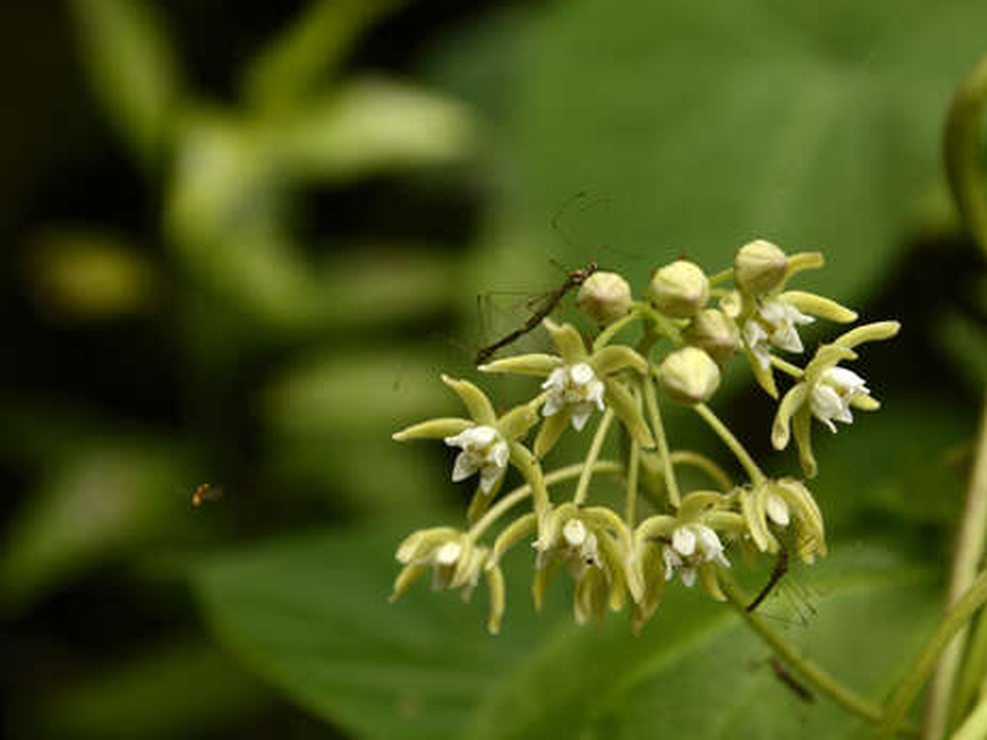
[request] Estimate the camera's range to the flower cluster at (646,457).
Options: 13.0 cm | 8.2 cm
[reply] 13.0 cm
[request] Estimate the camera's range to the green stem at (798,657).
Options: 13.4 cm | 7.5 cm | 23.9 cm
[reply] 13.4 cm
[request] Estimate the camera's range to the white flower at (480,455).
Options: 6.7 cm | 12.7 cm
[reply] 12.7 cm
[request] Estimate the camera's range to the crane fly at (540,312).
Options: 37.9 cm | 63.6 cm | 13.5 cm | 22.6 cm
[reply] 13.5 cm
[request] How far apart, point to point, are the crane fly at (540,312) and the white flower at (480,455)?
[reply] 1.3 cm
